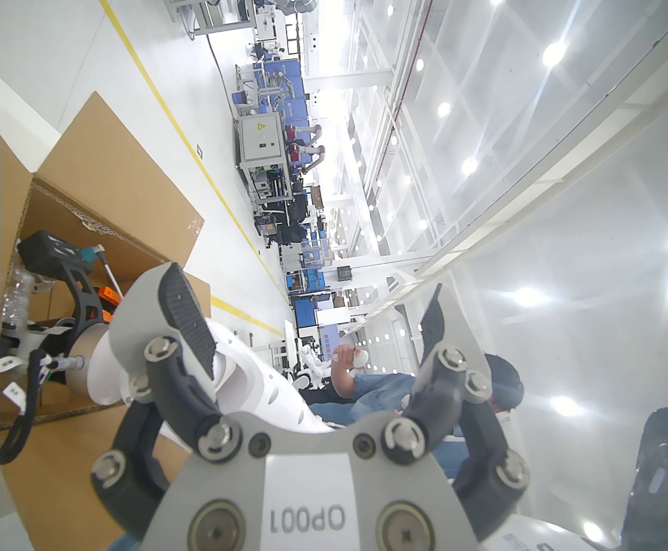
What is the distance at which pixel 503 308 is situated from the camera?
3303 mm

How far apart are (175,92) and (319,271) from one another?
4501 millimetres

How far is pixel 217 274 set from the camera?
269.1 cm

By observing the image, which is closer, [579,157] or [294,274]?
[579,157]

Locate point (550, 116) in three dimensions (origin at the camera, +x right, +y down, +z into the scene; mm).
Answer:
(2228, -1491, 2194)

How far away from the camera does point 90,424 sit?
248mm

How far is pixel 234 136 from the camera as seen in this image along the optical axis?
3959 mm

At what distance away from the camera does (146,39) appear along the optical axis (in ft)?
5.931

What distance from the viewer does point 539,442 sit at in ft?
9.307

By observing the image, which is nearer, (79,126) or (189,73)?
(79,126)

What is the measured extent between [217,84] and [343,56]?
400.9cm

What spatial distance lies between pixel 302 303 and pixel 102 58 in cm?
561.6

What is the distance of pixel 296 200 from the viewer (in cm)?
530.3

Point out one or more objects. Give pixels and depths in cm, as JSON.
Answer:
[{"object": "box", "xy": [116, 172], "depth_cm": 32.3}]

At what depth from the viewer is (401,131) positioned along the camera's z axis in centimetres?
496.5

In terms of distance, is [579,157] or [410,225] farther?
[410,225]

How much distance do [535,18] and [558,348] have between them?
336.4cm

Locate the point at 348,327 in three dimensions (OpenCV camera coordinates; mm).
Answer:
(856, 1538, 6887)
